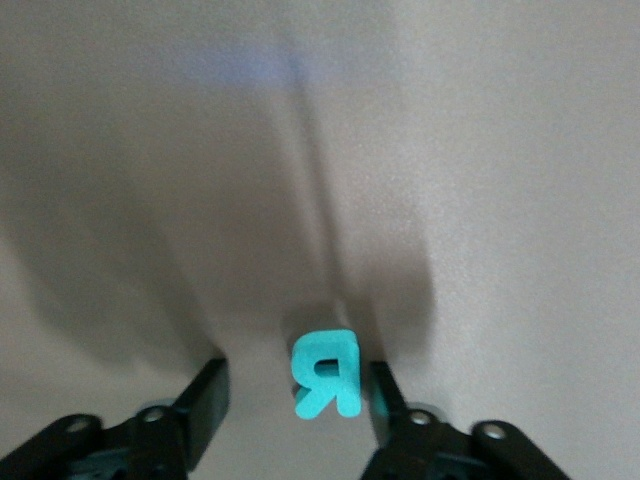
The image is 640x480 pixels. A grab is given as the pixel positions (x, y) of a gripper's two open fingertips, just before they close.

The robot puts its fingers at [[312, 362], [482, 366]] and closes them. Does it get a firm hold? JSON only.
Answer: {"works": false, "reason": "finger_hits_object"}

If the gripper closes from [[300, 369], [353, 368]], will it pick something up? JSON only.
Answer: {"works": false, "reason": "too_narrow"}

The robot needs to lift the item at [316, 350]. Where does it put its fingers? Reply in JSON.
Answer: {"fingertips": [[265, 370], [389, 367]]}

